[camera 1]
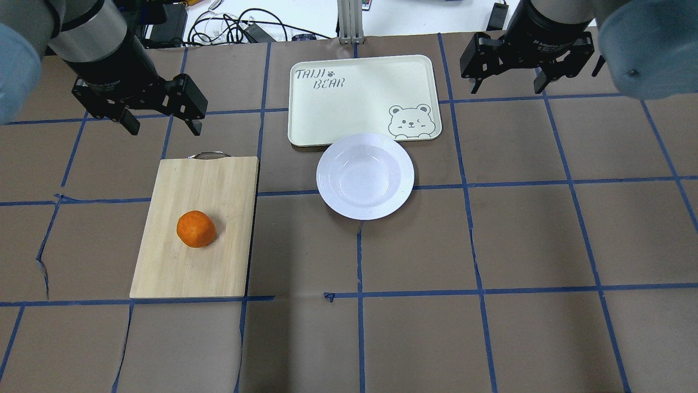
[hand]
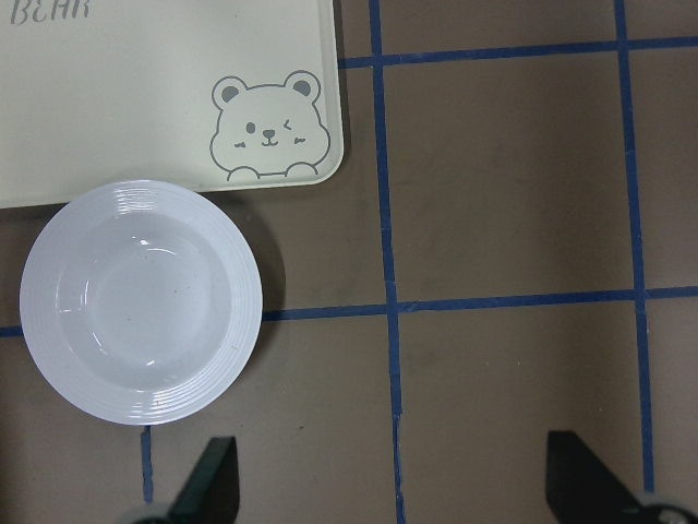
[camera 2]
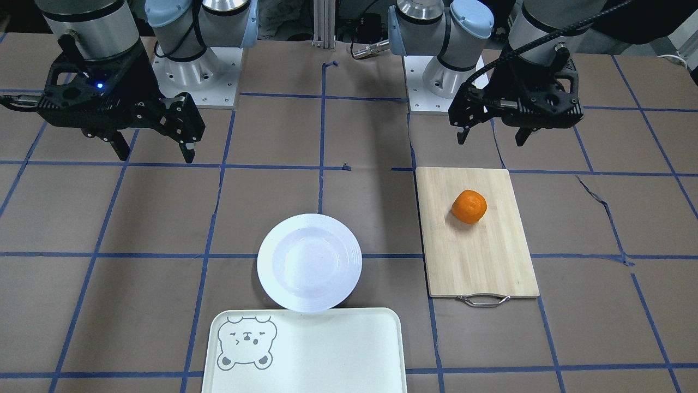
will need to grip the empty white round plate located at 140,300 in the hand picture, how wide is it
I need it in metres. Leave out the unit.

0.22

